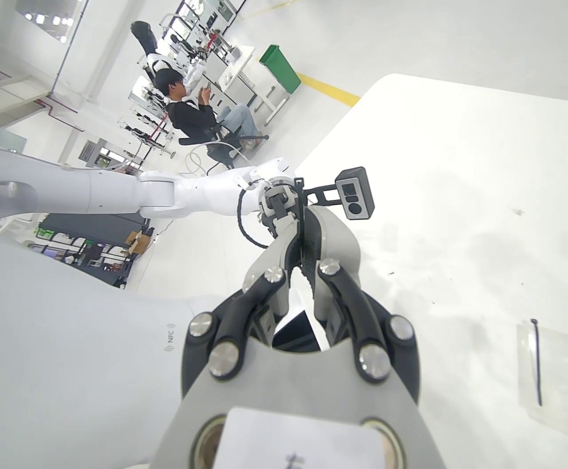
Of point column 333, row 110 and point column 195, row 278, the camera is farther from point column 195, row 278.
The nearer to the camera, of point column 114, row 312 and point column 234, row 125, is point column 114, row 312.
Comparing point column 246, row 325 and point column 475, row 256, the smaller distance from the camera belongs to point column 246, row 325.
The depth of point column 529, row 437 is 8.6 in.
